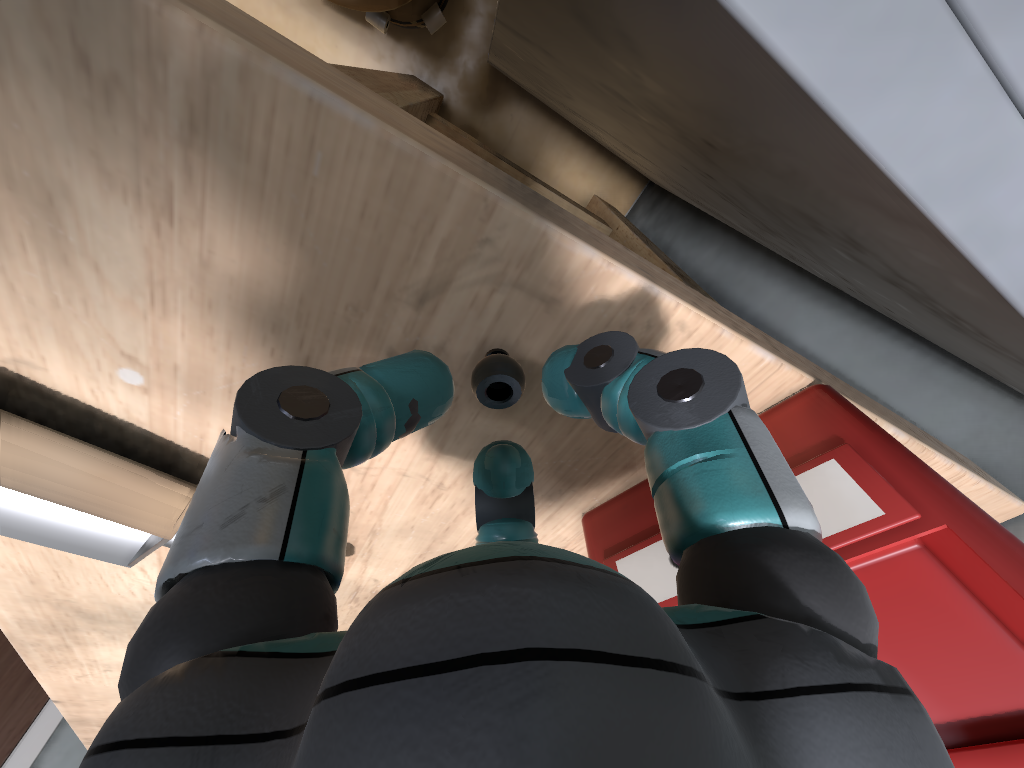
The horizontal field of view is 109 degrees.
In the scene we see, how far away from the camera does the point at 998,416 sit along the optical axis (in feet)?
0.950

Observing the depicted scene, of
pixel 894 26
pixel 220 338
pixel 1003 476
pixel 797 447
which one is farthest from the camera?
pixel 1003 476

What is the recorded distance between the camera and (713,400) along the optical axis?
72 millimetres

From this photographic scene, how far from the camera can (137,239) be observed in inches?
4.45

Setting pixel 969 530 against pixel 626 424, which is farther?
pixel 969 530

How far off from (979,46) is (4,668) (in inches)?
77.89

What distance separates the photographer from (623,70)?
16.4cm

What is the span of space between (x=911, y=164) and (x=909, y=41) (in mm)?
29

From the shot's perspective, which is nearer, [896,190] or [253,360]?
[896,190]

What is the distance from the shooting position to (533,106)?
805 mm

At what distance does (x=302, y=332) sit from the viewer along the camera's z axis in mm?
136

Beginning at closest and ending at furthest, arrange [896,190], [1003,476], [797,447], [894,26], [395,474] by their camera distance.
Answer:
[894,26] < [896,190] < [797,447] < [395,474] < [1003,476]

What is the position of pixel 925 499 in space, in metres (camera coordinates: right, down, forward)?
(0.136, 0.038, 0.121)

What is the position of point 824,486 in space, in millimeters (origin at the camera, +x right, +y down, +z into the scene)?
(120, 39, 141)

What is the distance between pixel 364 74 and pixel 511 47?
189mm

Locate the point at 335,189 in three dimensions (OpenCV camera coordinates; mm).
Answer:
(-52, -57, 108)

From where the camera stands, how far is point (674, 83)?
0.137 meters

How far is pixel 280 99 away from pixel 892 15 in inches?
5.48

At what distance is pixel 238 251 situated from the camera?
0.384 feet

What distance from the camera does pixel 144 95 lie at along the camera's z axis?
0.092 m

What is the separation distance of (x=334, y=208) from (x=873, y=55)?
0.137m

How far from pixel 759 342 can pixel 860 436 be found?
51 millimetres

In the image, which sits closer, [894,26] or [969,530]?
[894,26]
